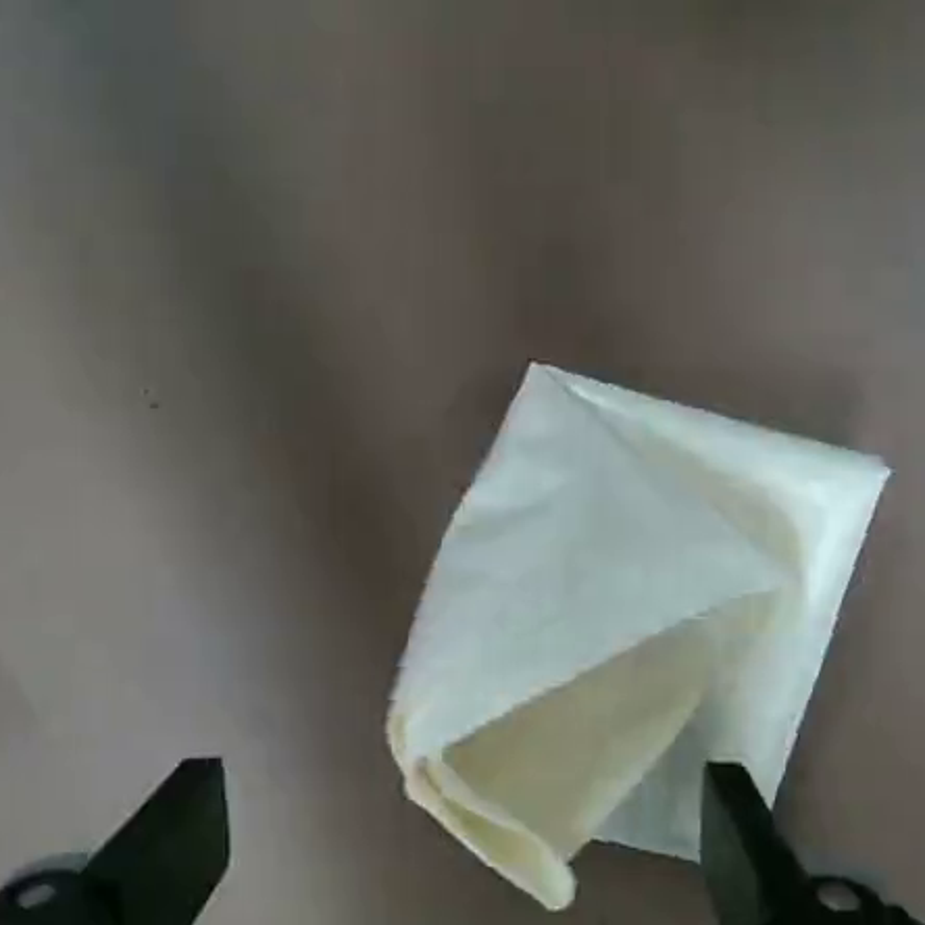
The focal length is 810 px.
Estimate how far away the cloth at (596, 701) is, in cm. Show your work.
Physical size ≈ 24.4 cm
Edge pixels: (530, 891), (698, 412)
Size in the image = sqrt((698 - 530)^2 + (891 - 412)^2) = 508 px
Depth = focal length * physical size / size in the image = 810 * 24.4 / 508 = 38.9 cm
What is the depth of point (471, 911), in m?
0.474
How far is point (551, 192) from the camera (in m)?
0.411
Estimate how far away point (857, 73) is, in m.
0.416
